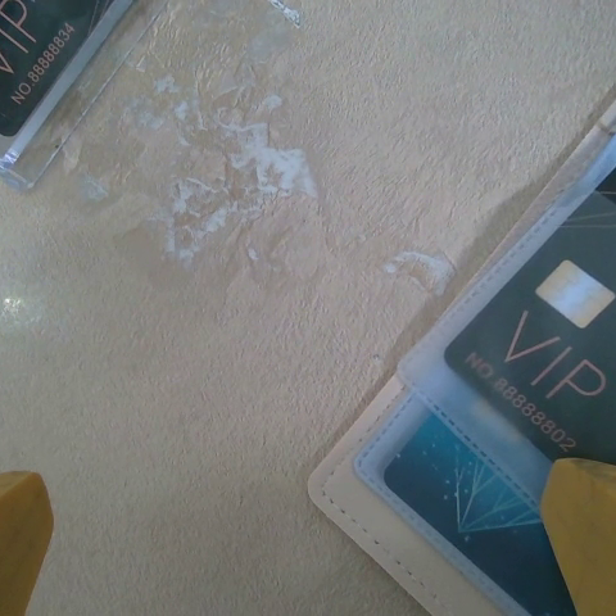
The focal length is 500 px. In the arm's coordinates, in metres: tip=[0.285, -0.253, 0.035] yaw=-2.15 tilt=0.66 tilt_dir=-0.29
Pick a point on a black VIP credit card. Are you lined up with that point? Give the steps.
Black VIP credit card: at (581, 352)
Going straight down, the gripper lands at: (309, 472)
Error right in the image ≈ 0.055 m
Error up in the image ≈ 0.025 m
Image right, in the arm's axes = (cos(yaw), sin(yaw)) = (cos(-2.15), sin(-2.15)) = (-0.547, -0.837)
Image up, in the arm's axes = (-sin(yaw), cos(yaw)) = (0.837, -0.547)
Move = error right × image right + error up × image up = 0.055 × (-0.547, -0.837) + 0.025 × (0.837, -0.547) = (-0.009, -0.060) m
New position = tip + move = (0.285, -0.253) + (-0.009, -0.060) = (0.276, -0.313) m
Length of the move = √((-0.009)² + (-0.060)²) = 0.061 m
Lined up (within 0.02 m)? 0.061 ≥ 0.02, so no
